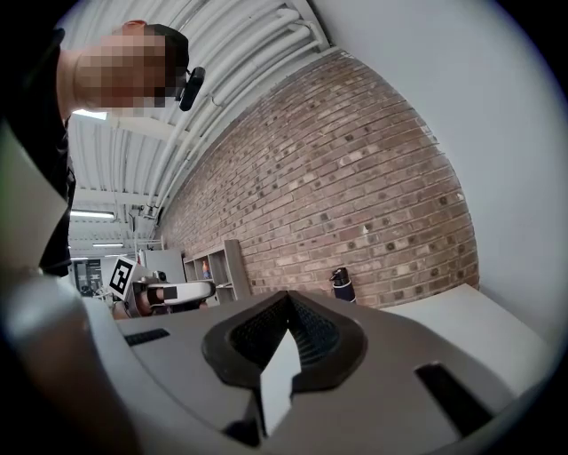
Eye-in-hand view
Checking: how far is the spot at pixel (x=224, y=136) from my camera right now? Measure in meters.
1.197 m.
The spot at pixel (x=268, y=227) — depth? Measure in meters.
0.865 m.
Going by depth from the camera, is the spot at pixel (x=195, y=275) the nearer one relative to the spot at pixel (x=327, y=260)?
No.
